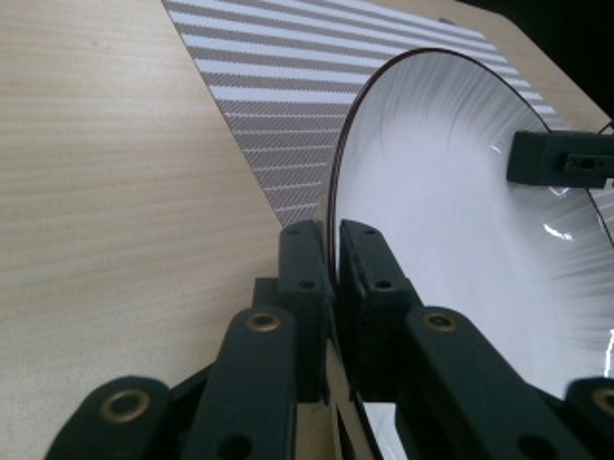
estimated depth of the spot at (141, 363) (centimetres): 13
the spot at (499, 73) distance from the spot at (94, 121) (centimetres): 47
straight-line distance the spot at (384, 119) to the spot at (133, 196) (centimetres): 11
the spot at (202, 50) z-depth (centimetres): 25
point-to-point distance the spot at (141, 363)–the spot at (455, 246) (centimetres): 14
the spot at (455, 246) distance from viewpoint (centimetres): 19
the spot at (499, 73) distance from viewpoint (centimetres): 50
